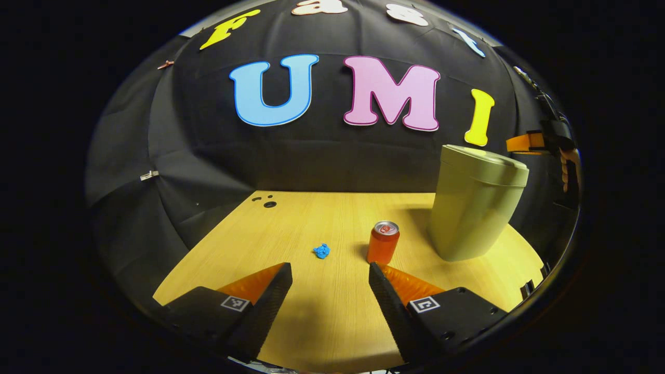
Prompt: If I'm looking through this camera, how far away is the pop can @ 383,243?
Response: About 0.319 m.

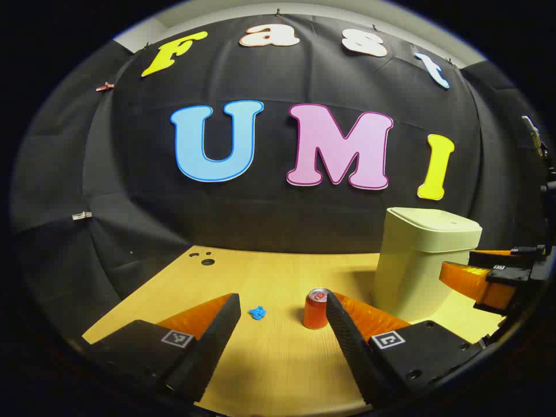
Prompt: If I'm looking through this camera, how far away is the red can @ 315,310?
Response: About 0.325 m.

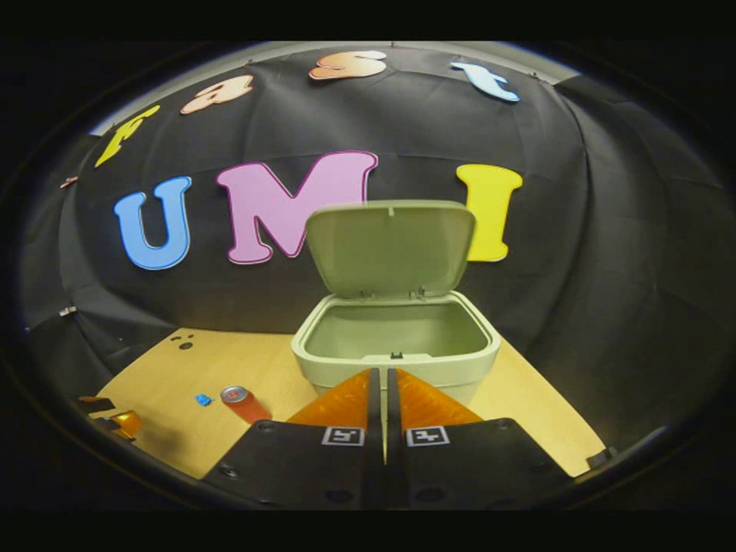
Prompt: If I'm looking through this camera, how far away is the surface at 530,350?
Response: About 0.745 m.

